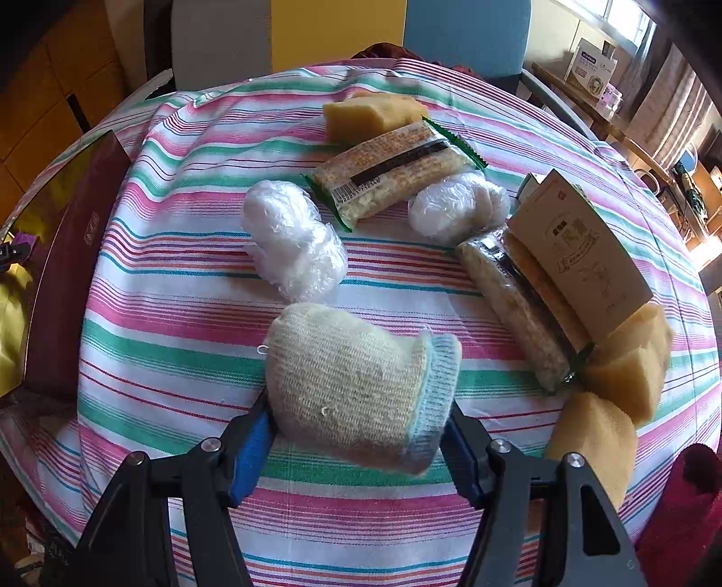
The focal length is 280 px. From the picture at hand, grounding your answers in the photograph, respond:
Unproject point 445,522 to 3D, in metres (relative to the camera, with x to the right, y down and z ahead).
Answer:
(0.044, 0.101, 0.102)

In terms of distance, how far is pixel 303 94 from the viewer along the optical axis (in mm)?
241

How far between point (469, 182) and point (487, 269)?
5.5 centimetres

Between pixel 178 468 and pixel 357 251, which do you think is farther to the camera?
pixel 357 251

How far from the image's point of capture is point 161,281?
0.145m

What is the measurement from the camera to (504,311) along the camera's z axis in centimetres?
14.0

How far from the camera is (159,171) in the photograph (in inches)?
7.39

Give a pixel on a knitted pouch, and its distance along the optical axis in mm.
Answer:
(357,379), 90 mm

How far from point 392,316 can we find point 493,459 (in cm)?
9.1

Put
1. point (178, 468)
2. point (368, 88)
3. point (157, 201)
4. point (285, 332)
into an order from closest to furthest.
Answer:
1. point (178, 468)
2. point (285, 332)
3. point (157, 201)
4. point (368, 88)

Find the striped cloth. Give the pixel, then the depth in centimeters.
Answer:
(181,352), 12.9 centimeters

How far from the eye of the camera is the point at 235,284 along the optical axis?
5.81 inches

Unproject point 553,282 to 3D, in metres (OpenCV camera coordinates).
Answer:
(0.123, -0.020, 0.139)

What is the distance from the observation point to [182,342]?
132mm

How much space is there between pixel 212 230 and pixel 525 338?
0.204 m

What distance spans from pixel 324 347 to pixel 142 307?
0.430ft

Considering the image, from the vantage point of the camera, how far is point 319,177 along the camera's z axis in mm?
162

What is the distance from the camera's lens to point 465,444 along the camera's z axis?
0.249ft

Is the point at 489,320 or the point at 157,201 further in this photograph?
the point at 157,201
